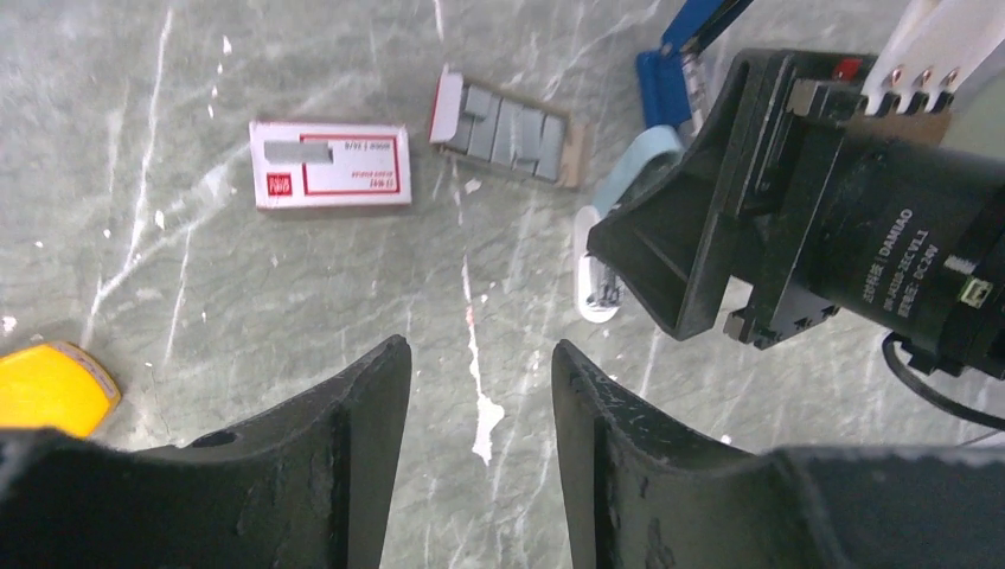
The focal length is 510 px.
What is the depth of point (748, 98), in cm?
15.2
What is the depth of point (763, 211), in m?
0.169
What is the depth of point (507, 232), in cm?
28.3
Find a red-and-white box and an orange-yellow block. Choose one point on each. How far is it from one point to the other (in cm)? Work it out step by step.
Red-and-white box: pixel (326, 165), depth ≈ 23.0 cm
Orange-yellow block: pixel (57, 385), depth ≈ 19.1 cm
Difference across the image ≈ 12.8 cm
Depth difference = 23.0 - 19.1 = 3.9 cm
Total distance = √(difference across the image² + depth difference²) = √(12.8² + 3.9²) = 13.4 cm
